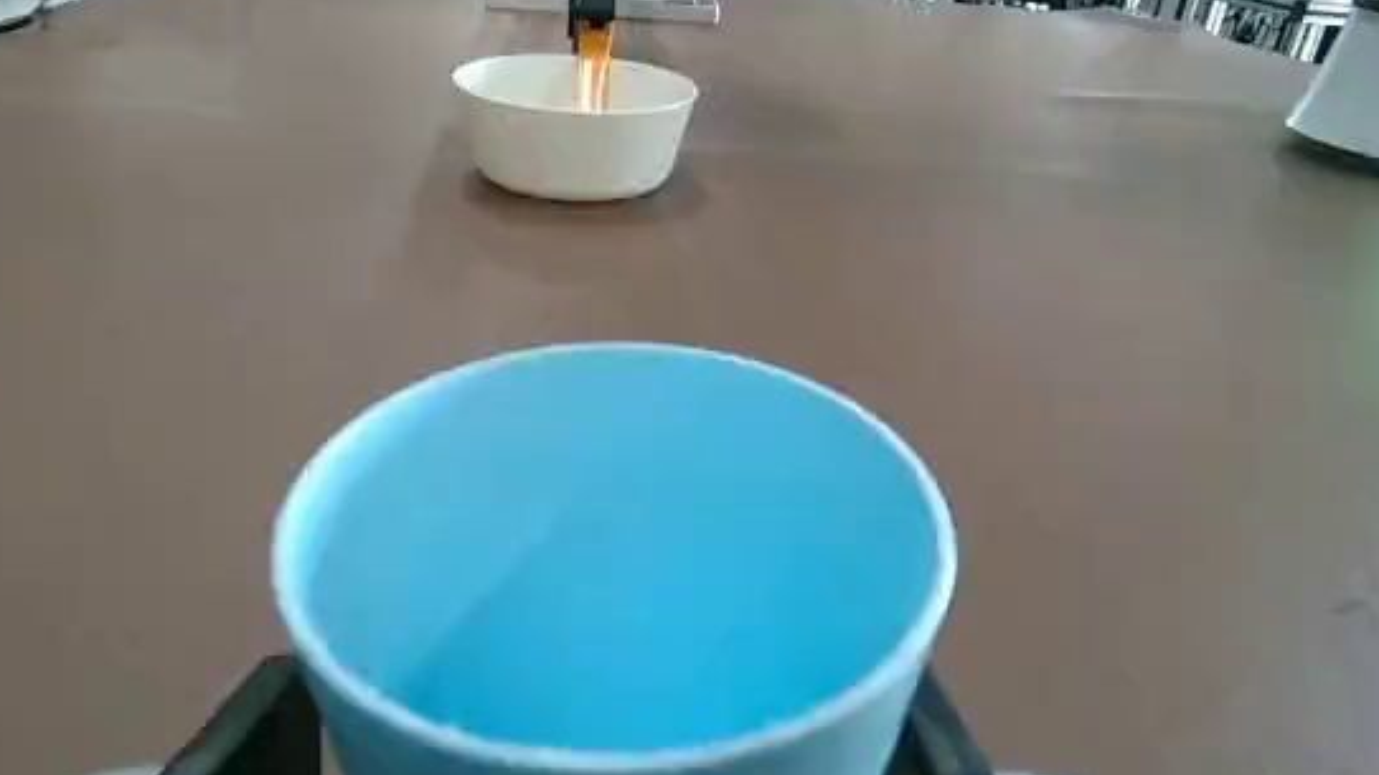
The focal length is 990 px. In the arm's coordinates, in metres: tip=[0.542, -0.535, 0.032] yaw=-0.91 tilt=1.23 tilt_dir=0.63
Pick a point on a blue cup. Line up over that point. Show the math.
Blue cup: at (615, 674)
Where the gripper would land: (605, 674)
Gap right in the picture ≈ 0.002 m
Gap up in the picture ≈ 0.000 m
Picture right, in the arm's axes = (cos(yaw), sin(yaw)) = (cos(-0.91), sin(-0.91)) = (0.614, -0.790)
Picture up, in the arm's axes = (-sin(yaw), cos(yaw)) = (0.790, 0.614)
Move = gap right · picture right + gap up · picture up = 0.002 · (0.614, -0.790) + 0.000 · (0.790, 0.614) = (0.001, -0.002) m
New position = tip + move = (0.542, -0.535) + (0.001, -0.002) = (0.543, -0.537) m
Distance to move = √(0.001² + (-0.002)²) = 0.002 m
Lined up to begin with (within 0.02 m)? 0.002 < 0.02, so yes
